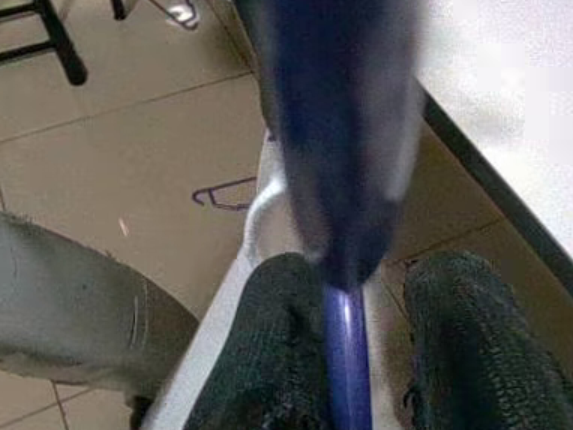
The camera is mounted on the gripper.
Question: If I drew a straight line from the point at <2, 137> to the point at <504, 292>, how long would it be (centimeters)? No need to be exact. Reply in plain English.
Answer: In the real scene, the point at <2, 137> and the point at <504, 292> are separated by 132 centimeters, point to point.

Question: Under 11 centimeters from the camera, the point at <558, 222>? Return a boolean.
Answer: False

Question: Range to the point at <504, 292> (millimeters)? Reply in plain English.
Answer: The point at <504, 292> sits 80 millimeters from the camera.

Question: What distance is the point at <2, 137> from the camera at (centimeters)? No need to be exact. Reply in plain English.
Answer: The range from the camera to the point at <2, 137> is 125 centimeters.

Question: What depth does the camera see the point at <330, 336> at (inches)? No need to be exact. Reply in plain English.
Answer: The point at <330, 336> sits 3 inches from the camera.

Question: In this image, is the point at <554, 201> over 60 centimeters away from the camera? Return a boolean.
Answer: False

